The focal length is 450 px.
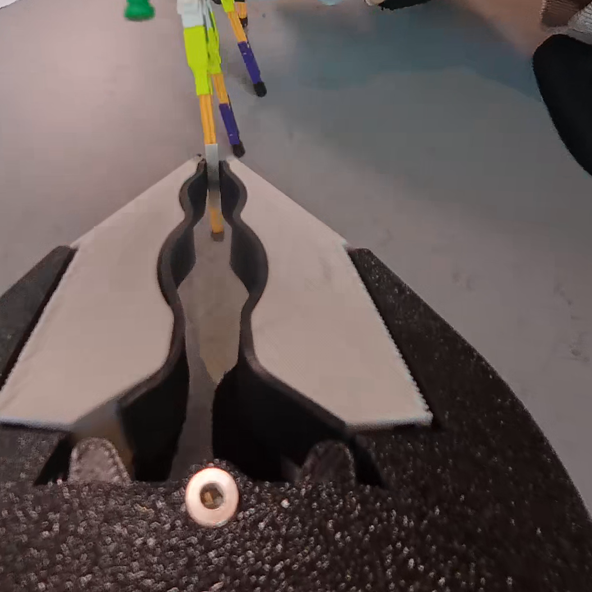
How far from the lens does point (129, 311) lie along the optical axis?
7.9 centimetres

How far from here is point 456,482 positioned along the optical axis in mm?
67

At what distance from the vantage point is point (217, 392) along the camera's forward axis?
0.165 meters

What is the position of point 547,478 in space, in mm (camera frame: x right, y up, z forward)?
(31, -22, 70)

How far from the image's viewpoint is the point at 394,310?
8.8 centimetres

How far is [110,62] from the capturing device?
0.604ft

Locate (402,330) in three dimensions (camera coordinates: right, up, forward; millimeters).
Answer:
(17, -5, 85)

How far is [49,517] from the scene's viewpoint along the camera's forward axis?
52 millimetres

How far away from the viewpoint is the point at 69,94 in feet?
0.564

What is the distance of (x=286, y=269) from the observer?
3.67 inches

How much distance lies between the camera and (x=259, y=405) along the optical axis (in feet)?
0.254
